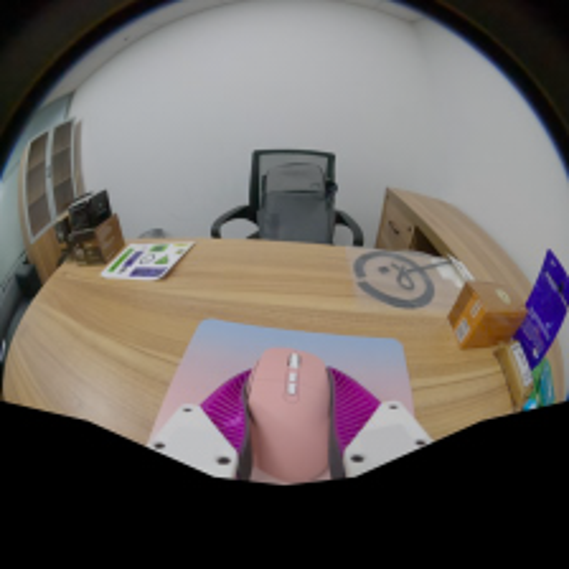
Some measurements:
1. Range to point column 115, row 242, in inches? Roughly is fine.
17in
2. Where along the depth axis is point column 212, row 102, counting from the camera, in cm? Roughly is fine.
106cm
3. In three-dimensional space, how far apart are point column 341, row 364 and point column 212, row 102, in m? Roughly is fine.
1.66m
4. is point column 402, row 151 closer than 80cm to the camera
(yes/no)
No
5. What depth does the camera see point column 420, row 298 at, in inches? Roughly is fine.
13in
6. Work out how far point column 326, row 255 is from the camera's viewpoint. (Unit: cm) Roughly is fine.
42cm
